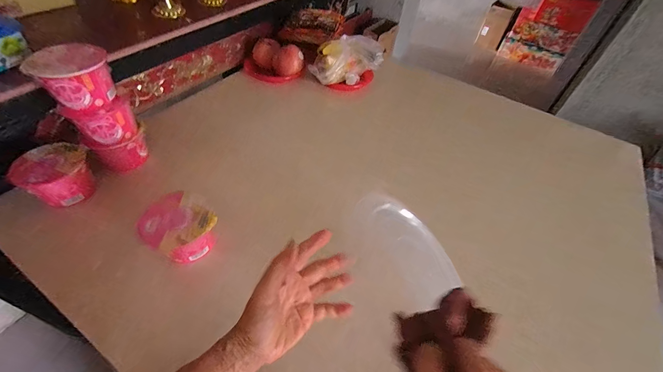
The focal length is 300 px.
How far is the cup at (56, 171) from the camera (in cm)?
50.3
